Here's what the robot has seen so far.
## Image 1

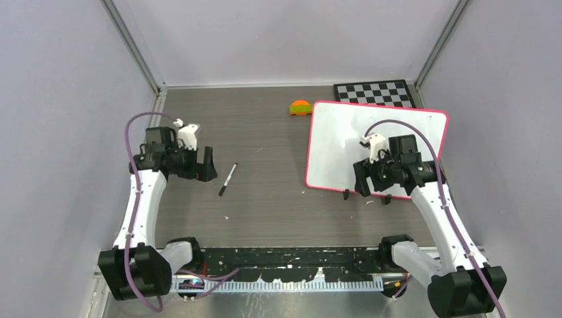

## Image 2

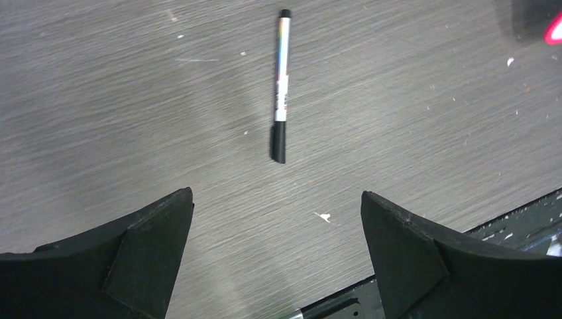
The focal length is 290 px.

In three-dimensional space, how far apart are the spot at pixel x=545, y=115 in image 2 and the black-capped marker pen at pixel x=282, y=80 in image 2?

34.4cm

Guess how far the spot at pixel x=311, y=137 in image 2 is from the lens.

29.6cm

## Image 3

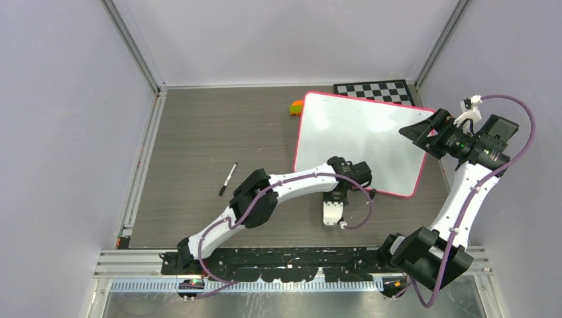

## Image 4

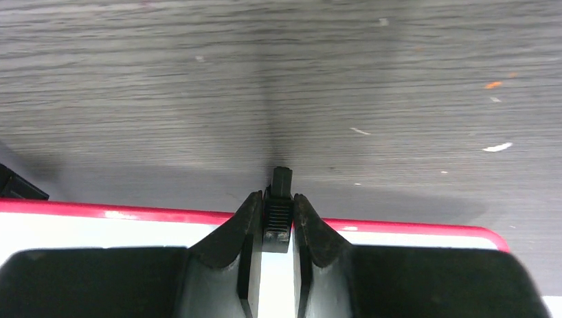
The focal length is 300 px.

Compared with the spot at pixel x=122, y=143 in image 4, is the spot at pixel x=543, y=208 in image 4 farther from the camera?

yes

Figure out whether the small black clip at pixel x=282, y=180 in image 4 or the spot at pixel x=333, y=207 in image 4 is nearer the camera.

the small black clip at pixel x=282, y=180 in image 4

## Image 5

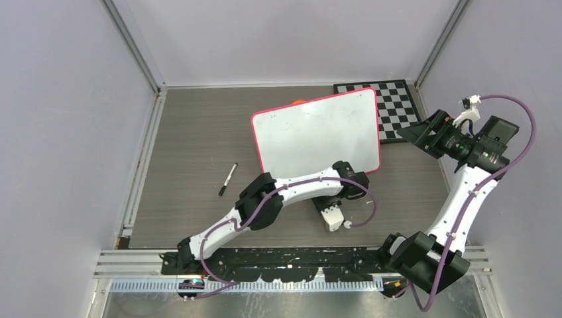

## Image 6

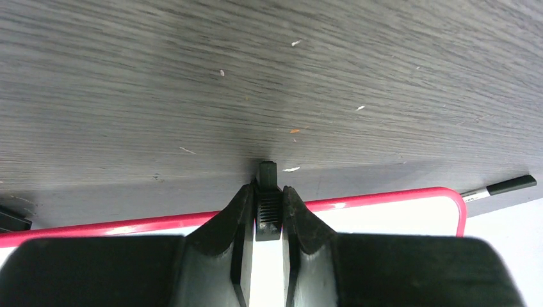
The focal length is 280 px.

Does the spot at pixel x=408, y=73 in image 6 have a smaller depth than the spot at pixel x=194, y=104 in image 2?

yes

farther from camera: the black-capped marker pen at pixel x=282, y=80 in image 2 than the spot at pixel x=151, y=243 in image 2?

yes

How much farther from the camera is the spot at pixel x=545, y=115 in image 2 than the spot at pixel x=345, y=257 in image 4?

32.1cm

